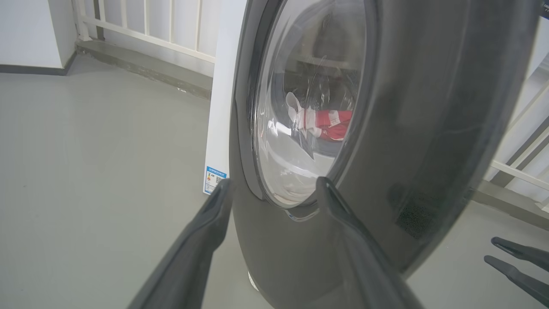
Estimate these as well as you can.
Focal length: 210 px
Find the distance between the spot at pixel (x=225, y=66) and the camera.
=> 17.6 inches.
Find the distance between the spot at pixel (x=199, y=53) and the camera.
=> 45.3 inches.
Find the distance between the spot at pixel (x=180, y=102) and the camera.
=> 41.7 inches.
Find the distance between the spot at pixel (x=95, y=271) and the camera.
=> 15.9 inches.
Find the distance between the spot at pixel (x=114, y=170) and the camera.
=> 24.0 inches.
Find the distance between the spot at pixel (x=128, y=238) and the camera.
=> 18.7 inches.
